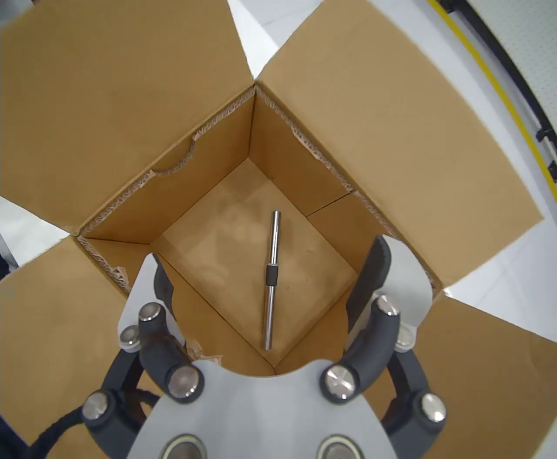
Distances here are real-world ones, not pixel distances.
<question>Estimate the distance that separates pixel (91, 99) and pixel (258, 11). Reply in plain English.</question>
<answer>Estimated: 149.5 cm.</answer>
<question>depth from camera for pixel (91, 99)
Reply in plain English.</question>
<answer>14.7 cm, roughly.</answer>
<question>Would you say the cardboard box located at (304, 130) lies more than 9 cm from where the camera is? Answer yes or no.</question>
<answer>yes</answer>
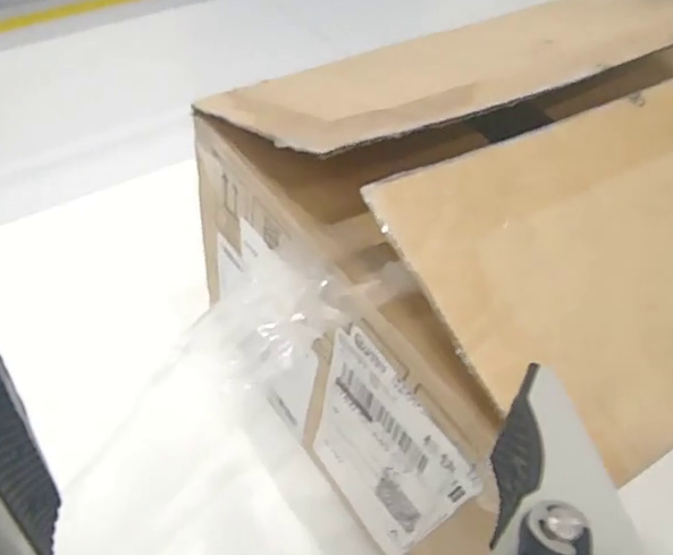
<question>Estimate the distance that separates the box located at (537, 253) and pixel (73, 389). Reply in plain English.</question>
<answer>Estimated: 28.5 cm.</answer>
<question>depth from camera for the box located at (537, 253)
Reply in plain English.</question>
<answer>20.0 cm, roughly.</answer>
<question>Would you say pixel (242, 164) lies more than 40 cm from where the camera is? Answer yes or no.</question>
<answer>no</answer>
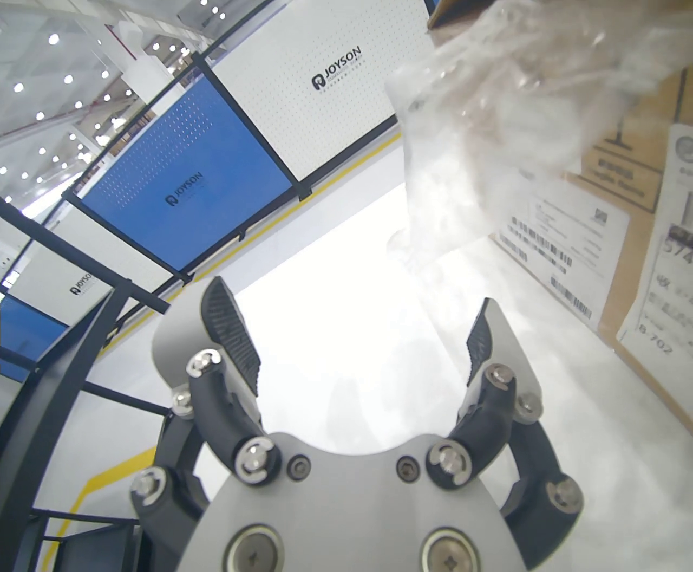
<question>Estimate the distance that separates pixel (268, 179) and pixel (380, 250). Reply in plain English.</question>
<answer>Estimated: 218.8 cm.</answer>
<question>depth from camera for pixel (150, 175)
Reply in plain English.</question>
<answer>188.2 cm, roughly.</answer>
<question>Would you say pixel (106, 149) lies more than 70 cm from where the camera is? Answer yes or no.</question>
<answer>yes</answer>
